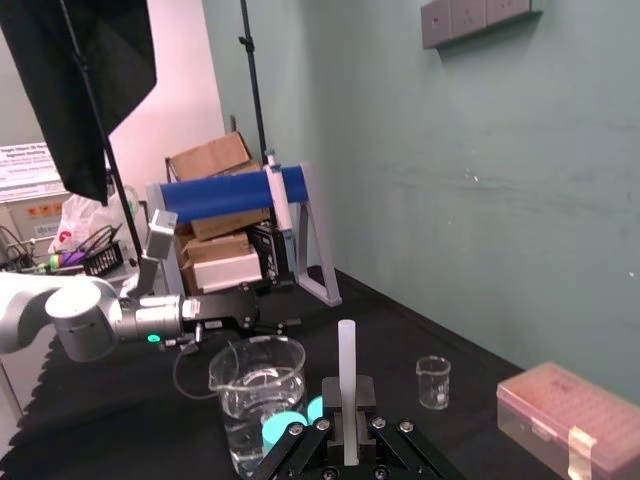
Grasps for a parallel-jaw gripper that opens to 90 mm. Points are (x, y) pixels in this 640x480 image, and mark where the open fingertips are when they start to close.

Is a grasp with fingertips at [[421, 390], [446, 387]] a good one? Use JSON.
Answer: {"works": false, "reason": "too_narrow"}

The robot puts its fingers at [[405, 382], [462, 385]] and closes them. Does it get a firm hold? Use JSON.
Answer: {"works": true}

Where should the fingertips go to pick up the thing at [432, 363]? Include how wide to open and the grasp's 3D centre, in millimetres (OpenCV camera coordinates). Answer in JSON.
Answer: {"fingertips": [[409, 384], [459, 388]], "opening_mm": 59, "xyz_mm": [134, 171, 478]}

